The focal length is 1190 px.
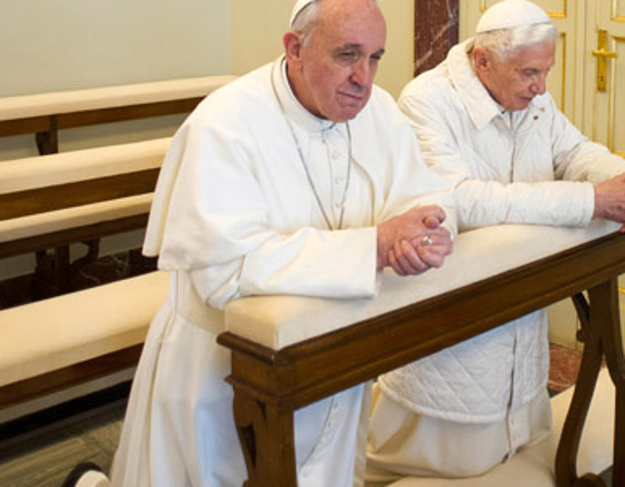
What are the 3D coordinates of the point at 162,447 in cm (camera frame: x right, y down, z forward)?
(-37, 51, 298)

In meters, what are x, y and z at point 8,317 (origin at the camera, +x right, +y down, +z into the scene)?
(-0.99, 0.24, 3.95)

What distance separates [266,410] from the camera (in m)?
2.48

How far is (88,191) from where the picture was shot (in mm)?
4274

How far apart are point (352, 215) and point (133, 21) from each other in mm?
3625

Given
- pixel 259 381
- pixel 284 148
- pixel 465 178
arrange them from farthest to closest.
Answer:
pixel 465 178
pixel 284 148
pixel 259 381

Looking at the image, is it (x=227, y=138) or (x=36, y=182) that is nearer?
(x=227, y=138)

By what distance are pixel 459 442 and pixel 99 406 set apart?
1905mm

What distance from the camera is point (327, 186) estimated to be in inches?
120

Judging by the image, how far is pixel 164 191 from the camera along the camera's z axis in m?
2.93

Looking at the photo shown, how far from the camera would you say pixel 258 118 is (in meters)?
2.90

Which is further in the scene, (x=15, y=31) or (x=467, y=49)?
(x=15, y=31)

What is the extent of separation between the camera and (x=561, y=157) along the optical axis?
389 cm

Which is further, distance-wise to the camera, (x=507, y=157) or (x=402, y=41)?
(x=402, y=41)

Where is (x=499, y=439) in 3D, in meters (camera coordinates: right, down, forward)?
(0.56, 0.58, 3.52)

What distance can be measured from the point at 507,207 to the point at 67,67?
3.44m

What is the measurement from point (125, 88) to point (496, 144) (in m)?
2.93

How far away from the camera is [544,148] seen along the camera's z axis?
3814 mm

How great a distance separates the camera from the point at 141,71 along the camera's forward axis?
647 cm

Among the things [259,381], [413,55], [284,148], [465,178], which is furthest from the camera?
[413,55]

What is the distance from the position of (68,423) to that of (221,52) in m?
2.75

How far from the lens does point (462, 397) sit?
3416 mm

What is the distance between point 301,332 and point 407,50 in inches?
139
